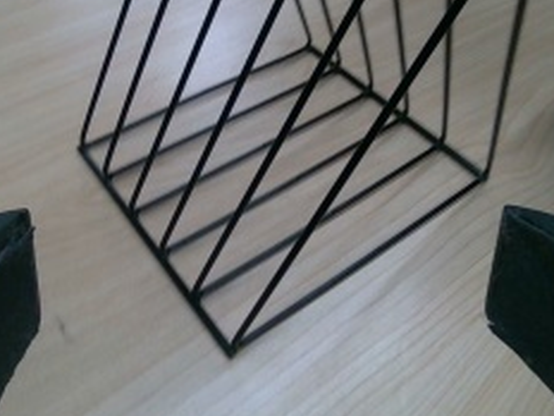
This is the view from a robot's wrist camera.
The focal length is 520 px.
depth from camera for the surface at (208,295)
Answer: It's roughly 10.2 inches from the lens.
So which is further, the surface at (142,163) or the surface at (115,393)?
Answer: The surface at (142,163) is the farther one.
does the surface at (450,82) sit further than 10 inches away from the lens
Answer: Yes.
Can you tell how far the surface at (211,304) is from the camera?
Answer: Roughly 10.1 inches.
